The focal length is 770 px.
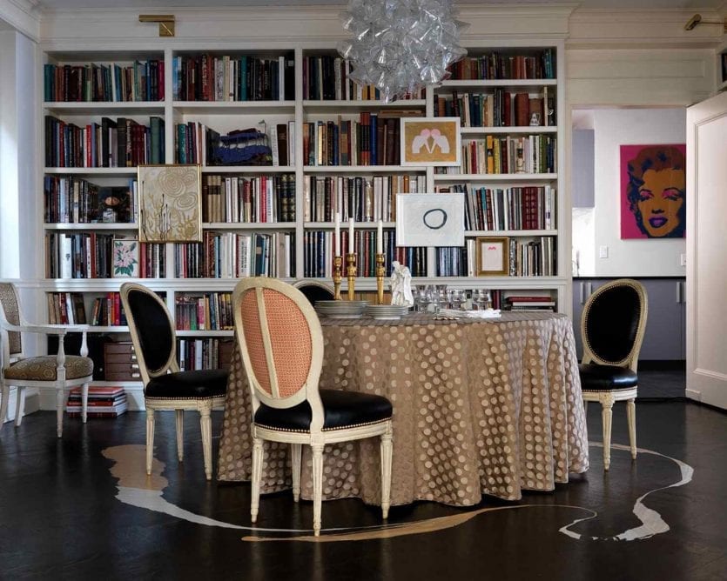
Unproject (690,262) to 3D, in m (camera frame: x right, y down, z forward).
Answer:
(2.61, -0.23, 6.13)

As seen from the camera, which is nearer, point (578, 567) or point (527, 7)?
point (578, 567)

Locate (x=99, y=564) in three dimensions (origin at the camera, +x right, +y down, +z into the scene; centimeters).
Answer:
(-89, 92, 260)

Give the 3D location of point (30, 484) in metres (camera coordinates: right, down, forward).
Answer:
(-1.58, 0.92, 3.65)

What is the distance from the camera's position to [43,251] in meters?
5.93

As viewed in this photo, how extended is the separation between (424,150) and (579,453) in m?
2.88

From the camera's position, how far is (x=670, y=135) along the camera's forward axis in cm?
848

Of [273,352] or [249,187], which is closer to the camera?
[273,352]

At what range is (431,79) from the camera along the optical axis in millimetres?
3734

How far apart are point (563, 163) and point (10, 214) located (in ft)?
13.6

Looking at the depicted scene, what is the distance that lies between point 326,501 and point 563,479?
1090mm

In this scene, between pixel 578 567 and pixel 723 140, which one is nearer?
pixel 578 567

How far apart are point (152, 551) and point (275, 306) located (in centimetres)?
97

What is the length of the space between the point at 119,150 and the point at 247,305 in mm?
3429

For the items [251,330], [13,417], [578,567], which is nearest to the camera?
[578,567]

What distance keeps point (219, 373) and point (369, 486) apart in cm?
106

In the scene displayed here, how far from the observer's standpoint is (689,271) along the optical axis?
6.15 m

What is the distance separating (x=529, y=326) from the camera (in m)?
3.35

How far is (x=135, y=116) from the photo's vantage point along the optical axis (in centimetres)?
621

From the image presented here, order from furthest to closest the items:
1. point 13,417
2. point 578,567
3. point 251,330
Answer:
point 13,417 → point 251,330 → point 578,567

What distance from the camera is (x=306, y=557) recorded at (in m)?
2.63

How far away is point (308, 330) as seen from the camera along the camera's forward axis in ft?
9.51

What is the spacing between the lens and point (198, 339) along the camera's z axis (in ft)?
19.7
